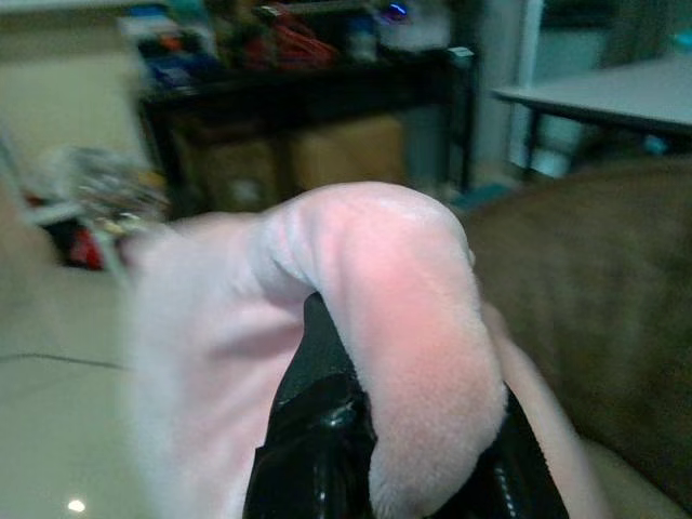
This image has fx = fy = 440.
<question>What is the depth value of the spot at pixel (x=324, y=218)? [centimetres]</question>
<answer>about 8.1 centimetres</answer>
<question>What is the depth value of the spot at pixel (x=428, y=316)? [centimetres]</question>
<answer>about 5.9 centimetres</answer>
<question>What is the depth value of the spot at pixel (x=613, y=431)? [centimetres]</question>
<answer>about 54.5 centimetres</answer>
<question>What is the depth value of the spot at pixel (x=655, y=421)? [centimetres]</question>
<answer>about 49.4 centimetres</answer>
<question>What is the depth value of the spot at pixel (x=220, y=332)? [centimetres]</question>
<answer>about 13.0 centimetres</answer>
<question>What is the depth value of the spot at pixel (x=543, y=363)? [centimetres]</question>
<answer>about 56.5 centimetres</answer>
